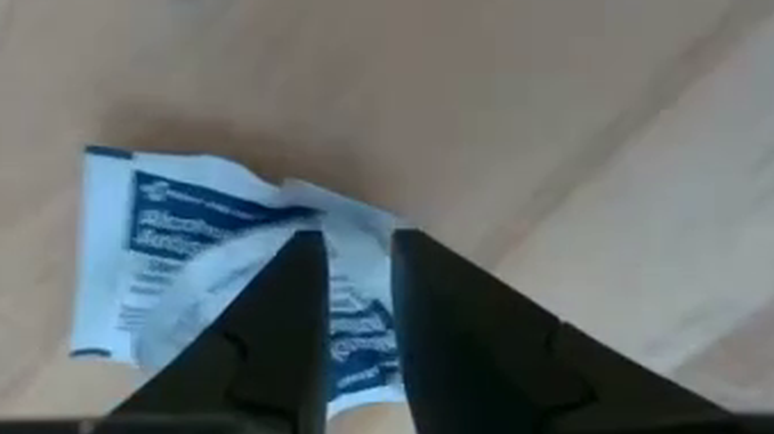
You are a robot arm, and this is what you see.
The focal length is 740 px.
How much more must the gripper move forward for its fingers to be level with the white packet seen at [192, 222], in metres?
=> 0.008m or so.
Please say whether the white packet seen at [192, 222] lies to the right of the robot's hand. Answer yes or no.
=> no
